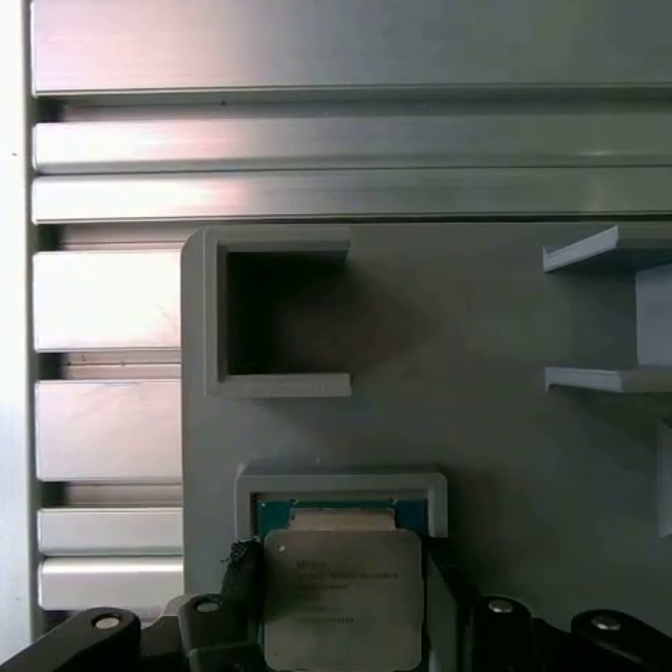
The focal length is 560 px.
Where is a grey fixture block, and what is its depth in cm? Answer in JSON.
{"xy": [261, 269], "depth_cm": 15.2}
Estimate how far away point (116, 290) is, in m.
0.17
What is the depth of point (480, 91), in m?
0.17
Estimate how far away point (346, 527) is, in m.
0.15
